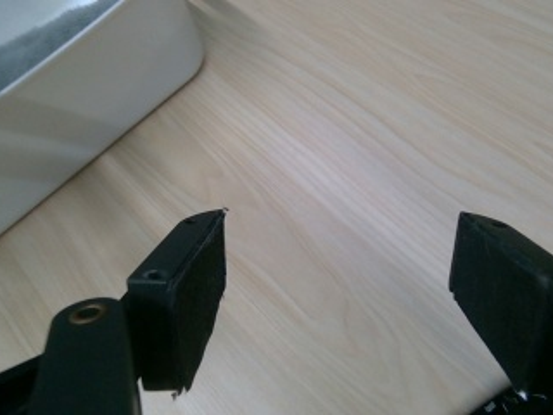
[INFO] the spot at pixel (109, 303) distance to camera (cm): 6.9
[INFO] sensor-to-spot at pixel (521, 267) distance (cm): 7.0
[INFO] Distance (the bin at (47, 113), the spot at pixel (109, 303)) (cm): 23.0
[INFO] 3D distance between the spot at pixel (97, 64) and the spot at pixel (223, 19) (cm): 14.8
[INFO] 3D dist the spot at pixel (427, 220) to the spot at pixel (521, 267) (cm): 18.1
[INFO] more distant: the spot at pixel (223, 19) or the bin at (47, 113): spot at pixel (223, 19)
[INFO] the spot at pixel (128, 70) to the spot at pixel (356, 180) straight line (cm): 18.0
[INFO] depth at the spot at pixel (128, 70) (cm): 27.3
